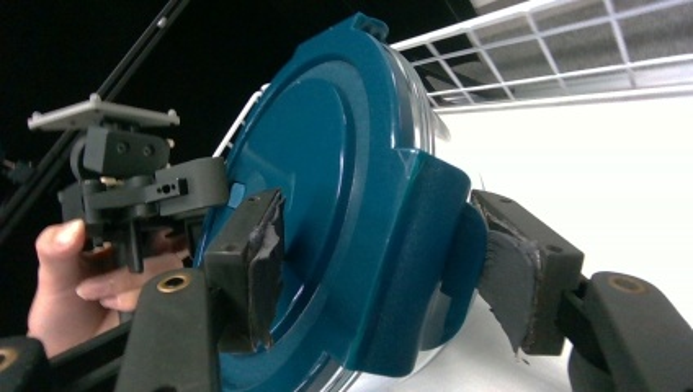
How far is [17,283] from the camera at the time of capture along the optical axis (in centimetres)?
91.4

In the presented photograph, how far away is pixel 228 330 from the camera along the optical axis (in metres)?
0.07

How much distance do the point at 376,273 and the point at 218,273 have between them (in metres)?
0.03

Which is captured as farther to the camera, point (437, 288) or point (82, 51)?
point (82, 51)

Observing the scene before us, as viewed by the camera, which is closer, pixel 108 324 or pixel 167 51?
pixel 108 324

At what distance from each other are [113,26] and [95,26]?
3.5 cm

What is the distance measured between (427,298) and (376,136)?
4.0cm

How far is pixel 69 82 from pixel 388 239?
1.00 meters

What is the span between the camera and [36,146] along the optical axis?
0.83 m

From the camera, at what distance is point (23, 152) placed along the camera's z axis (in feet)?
2.72

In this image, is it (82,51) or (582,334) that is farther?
(82,51)

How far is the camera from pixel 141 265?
0.650 ft

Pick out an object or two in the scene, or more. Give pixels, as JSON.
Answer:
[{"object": "container", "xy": [327, 164]}]

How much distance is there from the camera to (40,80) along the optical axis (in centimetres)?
77.0

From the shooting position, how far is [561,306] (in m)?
0.07

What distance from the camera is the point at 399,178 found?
0.250 ft

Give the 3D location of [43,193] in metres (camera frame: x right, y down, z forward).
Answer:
(-0.764, -0.005, 0.890)

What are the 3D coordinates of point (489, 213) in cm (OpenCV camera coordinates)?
(3.5, 0.4, 8.6)
